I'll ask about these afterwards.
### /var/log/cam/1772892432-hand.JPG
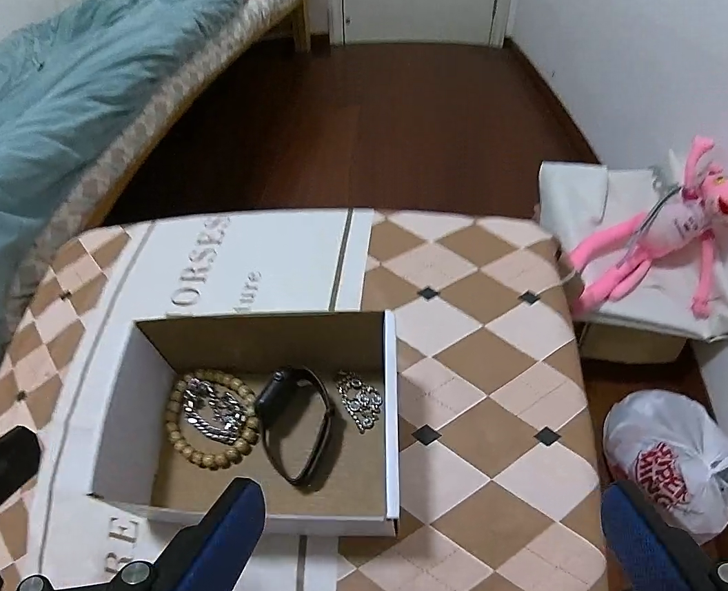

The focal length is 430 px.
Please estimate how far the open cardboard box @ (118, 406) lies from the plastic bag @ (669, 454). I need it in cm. About 67.3 cm
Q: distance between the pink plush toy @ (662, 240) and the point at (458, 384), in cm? About 61.1 cm
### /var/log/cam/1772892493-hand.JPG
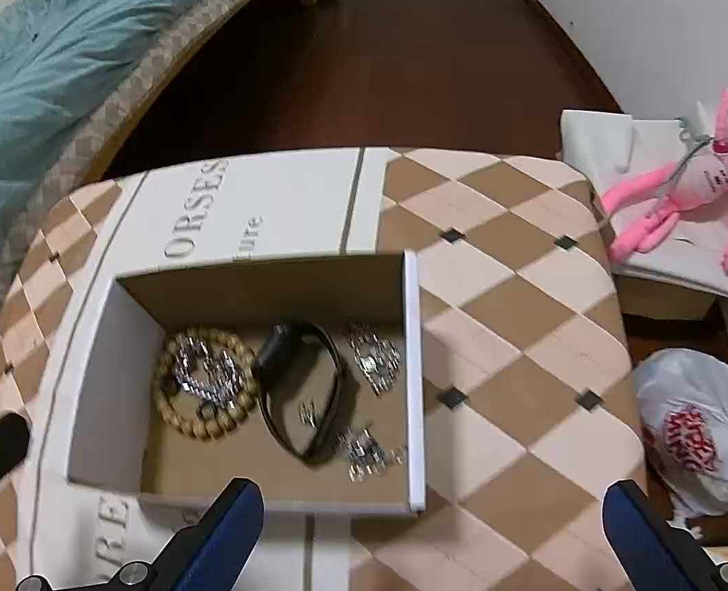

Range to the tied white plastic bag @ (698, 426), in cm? About 42.7 cm
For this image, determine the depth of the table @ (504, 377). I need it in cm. About 23.7 cm
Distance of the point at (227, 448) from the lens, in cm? About 23.0 cm
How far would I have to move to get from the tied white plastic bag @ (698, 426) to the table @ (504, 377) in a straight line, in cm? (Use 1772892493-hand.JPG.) About 43.1 cm
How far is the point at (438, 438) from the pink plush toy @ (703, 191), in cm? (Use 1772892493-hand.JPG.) About 67.9 cm
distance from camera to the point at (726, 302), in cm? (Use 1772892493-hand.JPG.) About 60.3 cm
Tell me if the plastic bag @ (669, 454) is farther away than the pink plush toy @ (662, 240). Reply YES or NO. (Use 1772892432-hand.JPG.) NO
